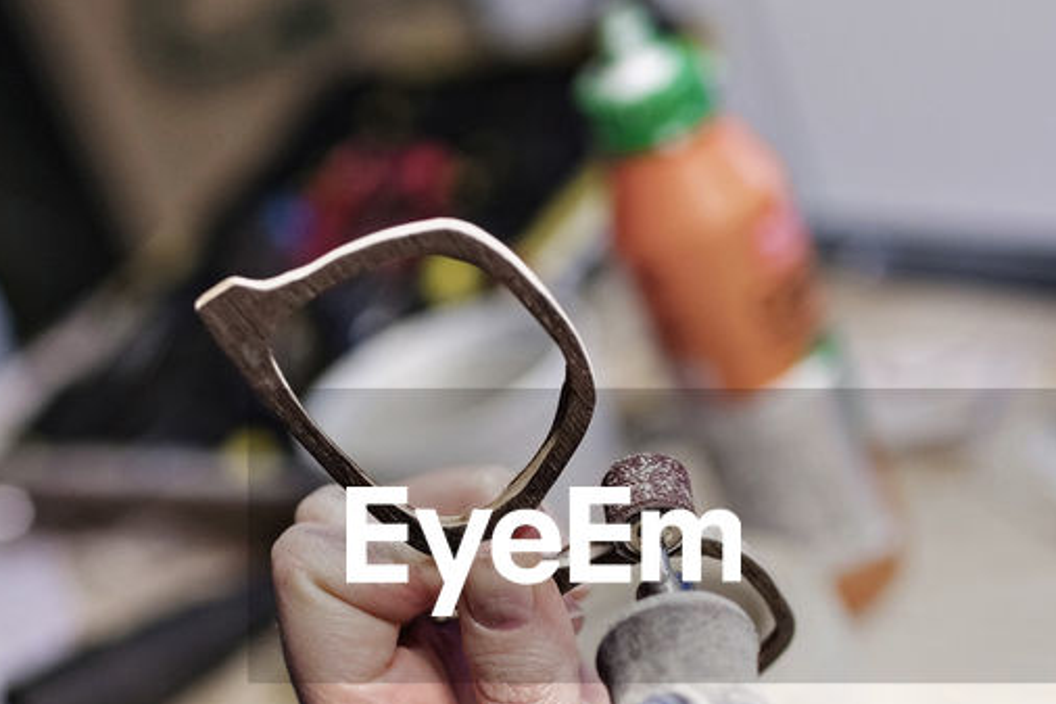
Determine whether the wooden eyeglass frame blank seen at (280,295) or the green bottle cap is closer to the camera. the wooden eyeglass frame blank
